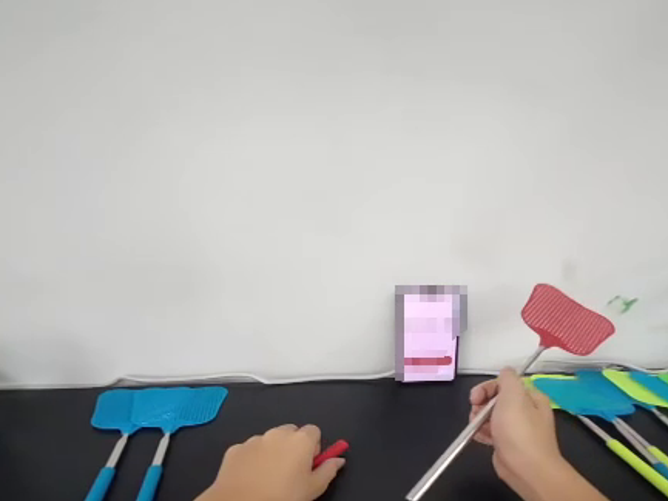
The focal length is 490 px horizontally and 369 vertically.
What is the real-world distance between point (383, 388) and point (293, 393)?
0.388ft

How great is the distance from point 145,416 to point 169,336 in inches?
4.91

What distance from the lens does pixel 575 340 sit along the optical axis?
0.47 m

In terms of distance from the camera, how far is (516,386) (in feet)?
1.26

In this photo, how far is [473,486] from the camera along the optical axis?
1.293 ft

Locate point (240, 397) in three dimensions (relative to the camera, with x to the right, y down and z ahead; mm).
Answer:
(-115, 240, 578)

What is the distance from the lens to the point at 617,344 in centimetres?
64.3

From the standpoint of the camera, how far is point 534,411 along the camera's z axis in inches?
13.91

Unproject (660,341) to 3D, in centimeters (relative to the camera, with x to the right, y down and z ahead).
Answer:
(45.6, 16.8, 64.0)

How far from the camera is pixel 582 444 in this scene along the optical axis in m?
0.46

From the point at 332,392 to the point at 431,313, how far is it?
0.18 meters

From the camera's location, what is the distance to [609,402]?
1.743ft

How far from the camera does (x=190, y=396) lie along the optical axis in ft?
1.88

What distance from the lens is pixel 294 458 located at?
1.179 feet

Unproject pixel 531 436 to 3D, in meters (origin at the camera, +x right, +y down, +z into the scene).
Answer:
(0.147, 0.183, 0.329)

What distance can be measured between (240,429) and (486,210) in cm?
43.1

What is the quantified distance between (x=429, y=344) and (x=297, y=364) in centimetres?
17.4
